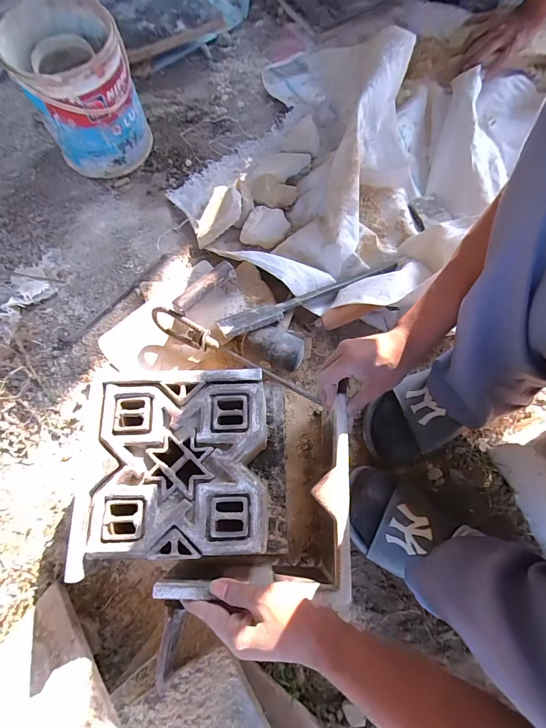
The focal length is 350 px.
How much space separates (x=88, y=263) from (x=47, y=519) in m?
0.43

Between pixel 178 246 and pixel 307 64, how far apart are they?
485mm

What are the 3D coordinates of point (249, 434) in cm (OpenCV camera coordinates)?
(-2.8, 8.5, 41.6)

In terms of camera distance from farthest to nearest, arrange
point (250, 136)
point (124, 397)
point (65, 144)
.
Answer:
point (250, 136)
point (65, 144)
point (124, 397)

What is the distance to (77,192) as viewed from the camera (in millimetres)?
677

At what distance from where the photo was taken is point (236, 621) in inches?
13.61

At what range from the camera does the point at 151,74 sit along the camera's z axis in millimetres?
753

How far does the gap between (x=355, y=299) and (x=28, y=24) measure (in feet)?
2.13

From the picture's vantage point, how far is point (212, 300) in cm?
58.0

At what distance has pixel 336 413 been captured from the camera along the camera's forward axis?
438mm

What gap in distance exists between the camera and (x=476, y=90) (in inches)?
27.05

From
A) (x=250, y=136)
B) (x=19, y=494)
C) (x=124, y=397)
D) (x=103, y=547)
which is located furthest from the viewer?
(x=250, y=136)

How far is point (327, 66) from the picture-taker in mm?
688

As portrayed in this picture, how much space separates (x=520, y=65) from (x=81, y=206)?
949 millimetres

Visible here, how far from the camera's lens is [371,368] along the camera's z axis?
1.349ft

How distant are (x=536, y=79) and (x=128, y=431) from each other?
1.07m

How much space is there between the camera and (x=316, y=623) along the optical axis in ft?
1.04

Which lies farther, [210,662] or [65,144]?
[65,144]

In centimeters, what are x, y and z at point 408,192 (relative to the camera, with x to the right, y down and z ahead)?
(25.8, -32.7, 66.9)

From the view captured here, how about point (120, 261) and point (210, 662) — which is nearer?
point (210, 662)

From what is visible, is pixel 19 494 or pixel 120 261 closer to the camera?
pixel 19 494

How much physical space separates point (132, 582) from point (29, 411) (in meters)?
0.31

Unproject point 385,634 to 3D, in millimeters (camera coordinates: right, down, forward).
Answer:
(154, 369, 465)
